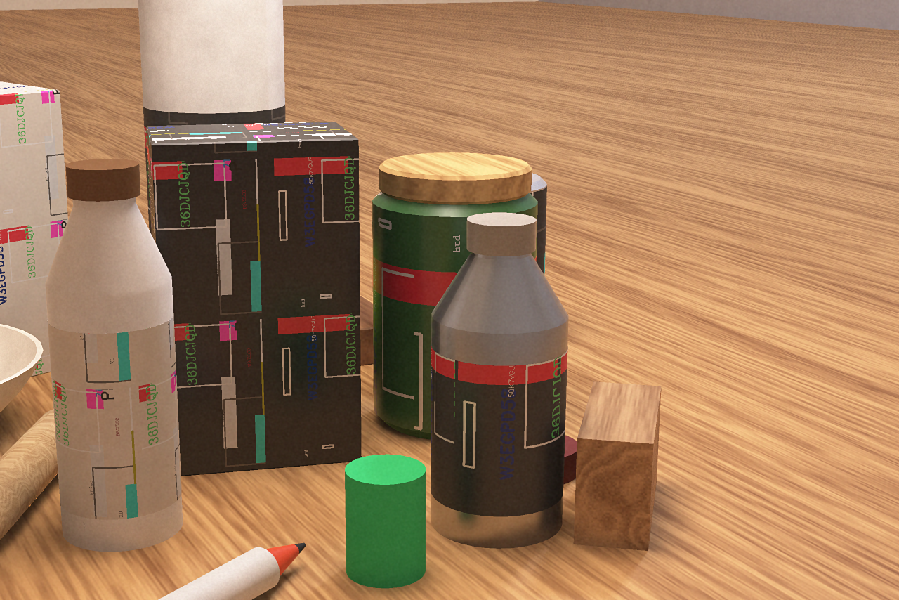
Check whether the distance from the camera to the bottle at (113, 367) is below 30 cm. (yes/no)
no
Check whether the distance from the camera to pixel (503, 133) is below 100 cm. (yes/no)
no
Check whether the distance from the camera to the cylinder at (385, 520) is below 80 cm. (yes/no)
yes
Check whether the distance from the camera to the box at (261, 291) is below 30 cm. (yes/no)
no
Check whether the distance from the camera to pixel (626, 502) is below 100 cm. (yes/no)
yes
